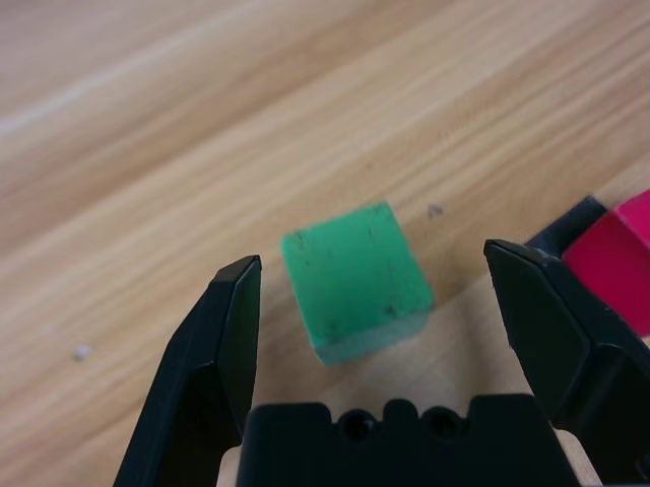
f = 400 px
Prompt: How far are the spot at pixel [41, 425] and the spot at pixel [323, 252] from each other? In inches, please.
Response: 5.1

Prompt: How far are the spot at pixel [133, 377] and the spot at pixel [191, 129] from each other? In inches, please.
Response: 5.1

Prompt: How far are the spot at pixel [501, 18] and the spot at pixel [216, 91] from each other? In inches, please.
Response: 6.7

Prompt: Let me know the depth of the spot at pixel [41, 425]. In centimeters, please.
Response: 15.3

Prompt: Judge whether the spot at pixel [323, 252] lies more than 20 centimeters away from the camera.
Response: No

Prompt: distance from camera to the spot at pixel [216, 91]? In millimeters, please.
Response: 225

